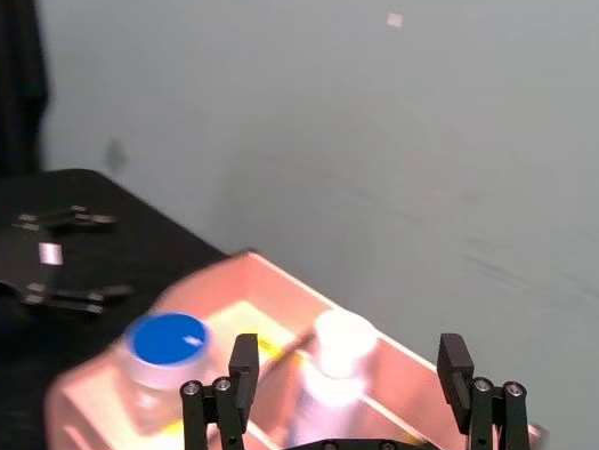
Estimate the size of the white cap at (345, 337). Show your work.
True span ≈ 3.9 cm
Endpoints: (345, 311), (345, 377)
Span in pixels = 377 - 311 = 66 px
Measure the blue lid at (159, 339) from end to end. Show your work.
True span ≈ 5.1 cm
Endpoints: (128, 339), (209, 339)
Span in pixels = 209 - 128 = 81 px
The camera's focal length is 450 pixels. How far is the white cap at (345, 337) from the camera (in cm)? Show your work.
Distance from the camera = focal length · true span / span in pixels = 450 · 3.9 / 66 = 26.6 cm
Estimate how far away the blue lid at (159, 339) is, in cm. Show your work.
Distance from the camera = focal length · true span / span in pixels = 450 · 5.1 / 81 = 28.3 cm
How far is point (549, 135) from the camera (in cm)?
38.5
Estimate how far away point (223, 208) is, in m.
0.658
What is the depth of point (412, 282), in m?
0.500
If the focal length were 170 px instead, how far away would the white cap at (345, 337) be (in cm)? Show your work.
Distance from the camera = focal length · true span / span in pixels = 170 · 3.9 / 66 = 10.0 cm
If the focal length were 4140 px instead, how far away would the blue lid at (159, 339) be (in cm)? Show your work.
Distance from the camera = focal length · true span / span in pixels = 4140 · 5.1 / 81 = 260.7 cm
